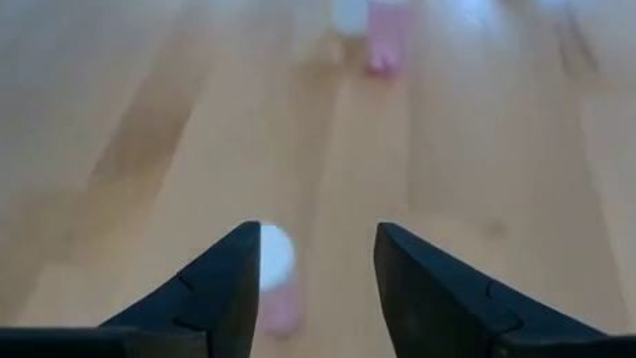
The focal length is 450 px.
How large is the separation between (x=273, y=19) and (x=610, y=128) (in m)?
0.23

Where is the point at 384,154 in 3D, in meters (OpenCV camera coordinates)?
(0.037, -0.014, 0.262)

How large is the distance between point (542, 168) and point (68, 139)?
11.37 inches

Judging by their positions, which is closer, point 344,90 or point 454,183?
point 454,183

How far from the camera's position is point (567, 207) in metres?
0.24

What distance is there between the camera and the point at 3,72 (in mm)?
326

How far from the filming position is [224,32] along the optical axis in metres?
0.34

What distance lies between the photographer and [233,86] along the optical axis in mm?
303

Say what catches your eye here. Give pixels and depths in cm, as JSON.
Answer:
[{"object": "white cap", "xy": [275, 271], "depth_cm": 15.8}]

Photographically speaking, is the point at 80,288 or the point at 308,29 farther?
the point at 308,29

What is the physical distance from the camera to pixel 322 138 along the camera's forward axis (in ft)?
0.89

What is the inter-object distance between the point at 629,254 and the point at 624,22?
7.15 inches

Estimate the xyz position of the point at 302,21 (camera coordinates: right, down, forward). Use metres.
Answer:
(-0.012, -0.121, 0.339)

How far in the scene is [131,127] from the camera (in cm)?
28.5

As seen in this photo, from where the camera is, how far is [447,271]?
79 millimetres

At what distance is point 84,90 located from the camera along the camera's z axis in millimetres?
309

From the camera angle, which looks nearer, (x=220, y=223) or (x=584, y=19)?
(x=220, y=223)

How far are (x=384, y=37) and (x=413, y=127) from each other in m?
0.06
